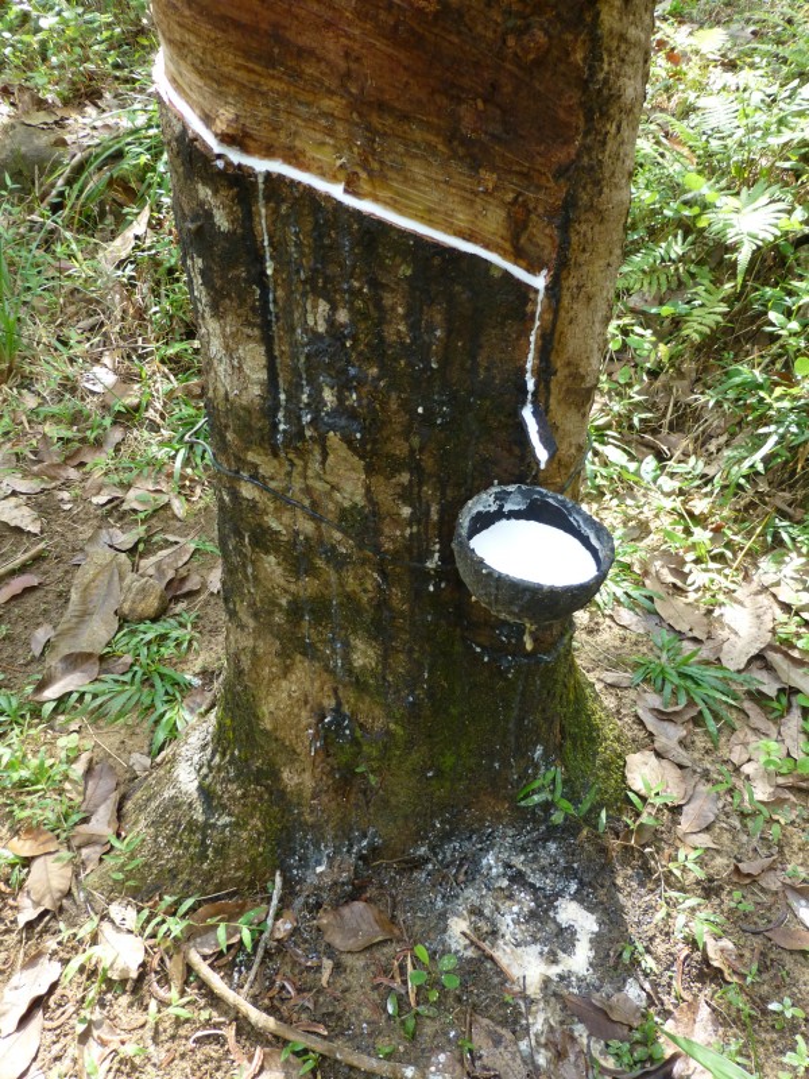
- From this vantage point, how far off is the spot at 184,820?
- 102 centimetres
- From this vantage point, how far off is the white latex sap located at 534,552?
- 76 centimetres
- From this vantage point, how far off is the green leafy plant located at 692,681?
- 125 centimetres
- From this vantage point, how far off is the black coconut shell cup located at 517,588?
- 69 centimetres
